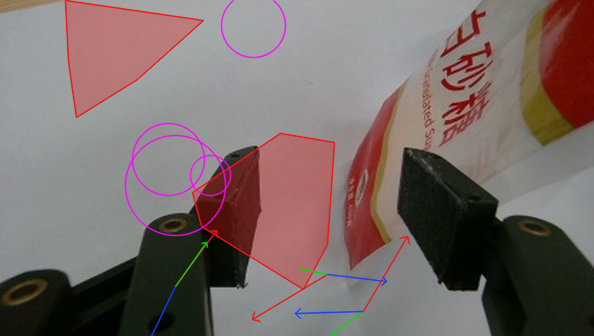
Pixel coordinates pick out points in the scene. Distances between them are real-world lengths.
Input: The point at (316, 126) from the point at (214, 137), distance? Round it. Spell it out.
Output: Seven centimetres
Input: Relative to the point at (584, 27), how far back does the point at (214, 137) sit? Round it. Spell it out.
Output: Fourteen centimetres
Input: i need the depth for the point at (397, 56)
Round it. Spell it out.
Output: Twenty-nine centimetres
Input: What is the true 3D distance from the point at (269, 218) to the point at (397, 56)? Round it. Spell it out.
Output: Twenty centimetres
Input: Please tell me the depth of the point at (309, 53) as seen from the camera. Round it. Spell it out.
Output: Twenty-seven centimetres
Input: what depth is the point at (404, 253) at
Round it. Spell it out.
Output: Twenty centimetres
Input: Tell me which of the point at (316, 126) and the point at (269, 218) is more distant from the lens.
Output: The point at (316, 126)
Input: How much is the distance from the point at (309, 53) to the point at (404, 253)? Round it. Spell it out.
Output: Eighteen centimetres
